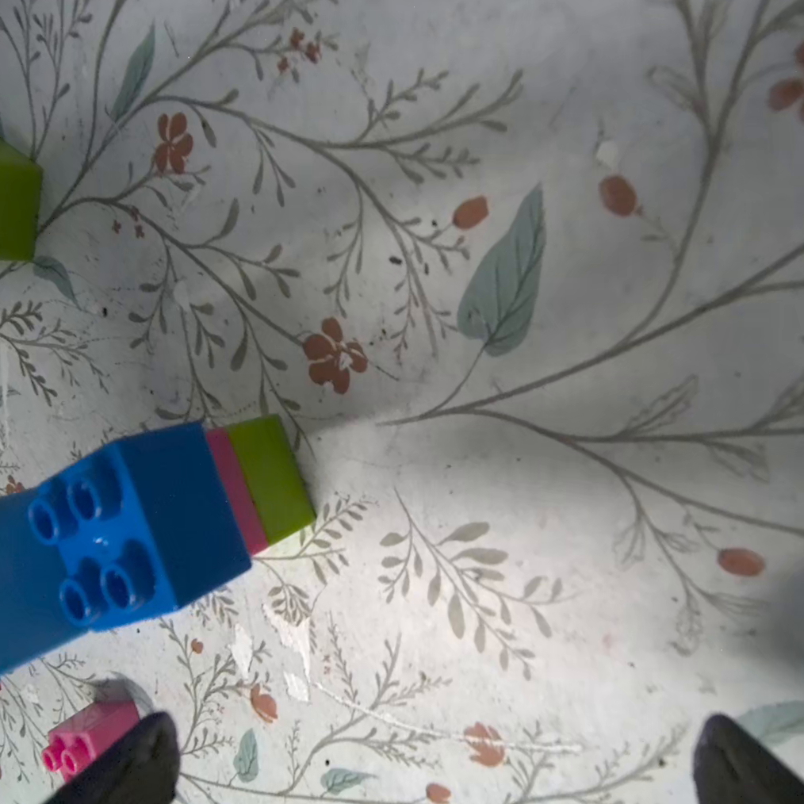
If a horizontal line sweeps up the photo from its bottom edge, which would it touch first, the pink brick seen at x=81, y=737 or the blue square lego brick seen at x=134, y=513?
the pink brick

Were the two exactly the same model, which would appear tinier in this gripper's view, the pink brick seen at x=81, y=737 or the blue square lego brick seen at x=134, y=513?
the pink brick

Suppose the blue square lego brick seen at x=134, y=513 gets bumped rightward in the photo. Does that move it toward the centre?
yes

